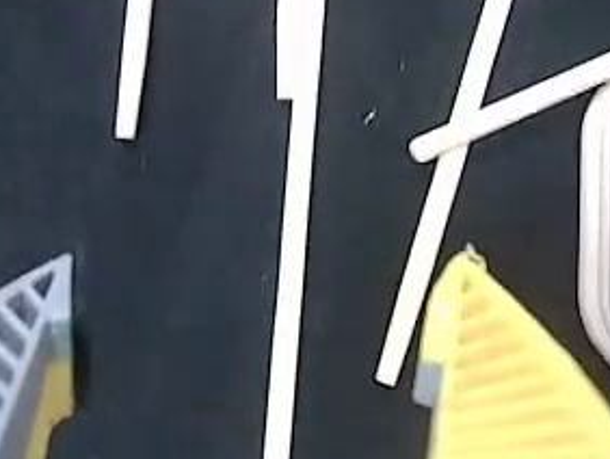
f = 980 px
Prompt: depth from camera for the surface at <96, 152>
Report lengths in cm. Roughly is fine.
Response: 22

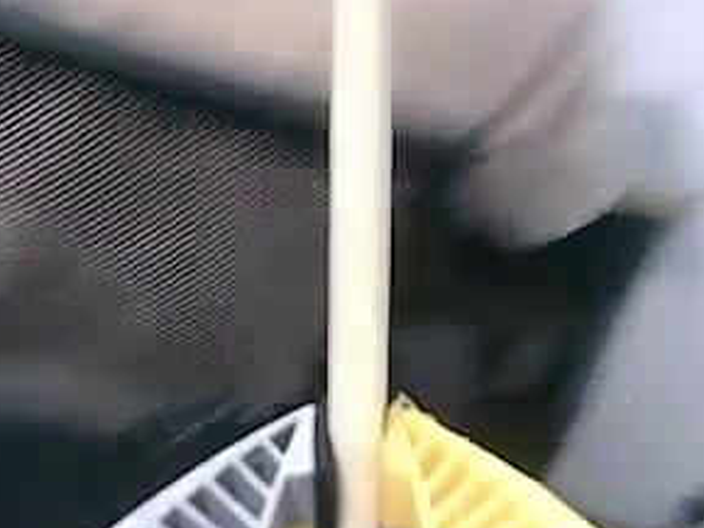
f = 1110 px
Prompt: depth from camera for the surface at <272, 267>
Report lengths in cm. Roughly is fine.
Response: 65

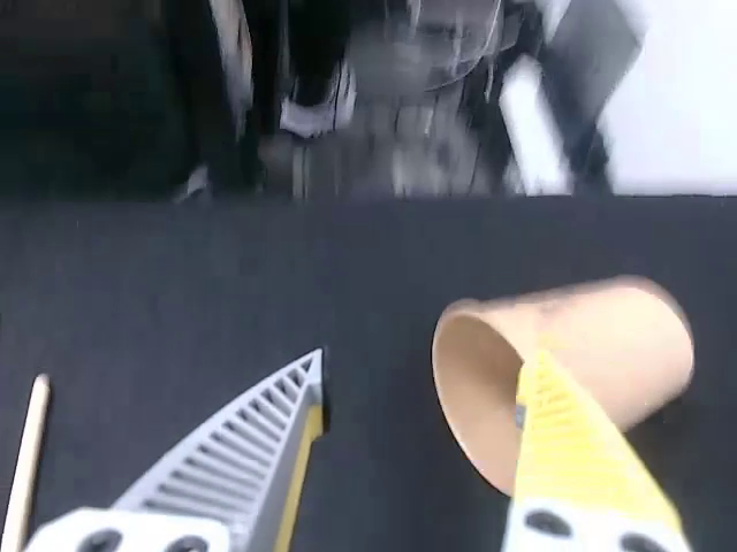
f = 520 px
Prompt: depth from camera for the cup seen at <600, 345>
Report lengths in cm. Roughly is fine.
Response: 18

